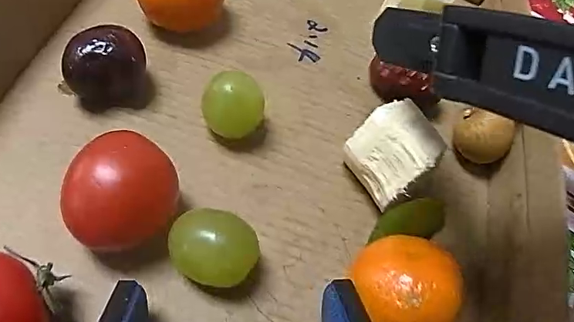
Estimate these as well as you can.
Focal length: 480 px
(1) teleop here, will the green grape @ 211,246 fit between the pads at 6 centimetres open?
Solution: yes
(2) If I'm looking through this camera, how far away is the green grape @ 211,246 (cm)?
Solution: 12.7
